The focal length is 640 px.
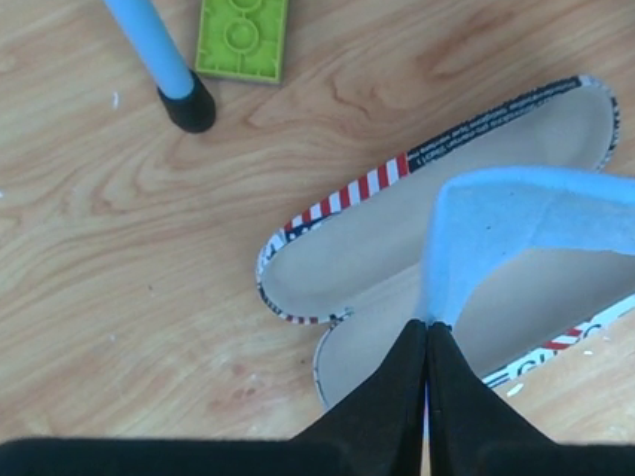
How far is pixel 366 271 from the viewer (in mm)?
286

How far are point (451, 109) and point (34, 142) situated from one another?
18.2cm

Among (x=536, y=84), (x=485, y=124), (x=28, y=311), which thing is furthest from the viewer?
(x=28, y=311)

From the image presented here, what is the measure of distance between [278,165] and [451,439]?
8.84 inches

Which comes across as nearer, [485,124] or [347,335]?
[485,124]

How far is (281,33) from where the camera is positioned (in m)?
0.26

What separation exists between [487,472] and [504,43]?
280 millimetres

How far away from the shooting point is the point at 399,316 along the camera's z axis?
287 mm

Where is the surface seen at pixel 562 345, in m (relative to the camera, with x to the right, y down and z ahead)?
(0.095, 0.042, 0.236)

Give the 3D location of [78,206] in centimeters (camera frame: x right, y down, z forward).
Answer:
(-10.2, -1.4, 30.0)

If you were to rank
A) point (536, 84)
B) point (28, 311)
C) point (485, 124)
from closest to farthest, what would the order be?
point (485, 124) < point (536, 84) < point (28, 311)

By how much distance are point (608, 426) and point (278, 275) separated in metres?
0.17

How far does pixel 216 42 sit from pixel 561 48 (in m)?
0.15

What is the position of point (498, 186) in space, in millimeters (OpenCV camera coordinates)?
(48, -14, 167)

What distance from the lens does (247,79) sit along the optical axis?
267 millimetres

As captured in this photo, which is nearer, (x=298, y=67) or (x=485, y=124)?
(x=485, y=124)

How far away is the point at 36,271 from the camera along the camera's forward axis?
11.90 inches

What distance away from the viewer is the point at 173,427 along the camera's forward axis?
0.30 metres

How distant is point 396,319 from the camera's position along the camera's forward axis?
28.7cm

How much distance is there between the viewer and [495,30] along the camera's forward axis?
284mm

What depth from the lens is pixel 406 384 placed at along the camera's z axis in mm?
100

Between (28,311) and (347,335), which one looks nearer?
(347,335)
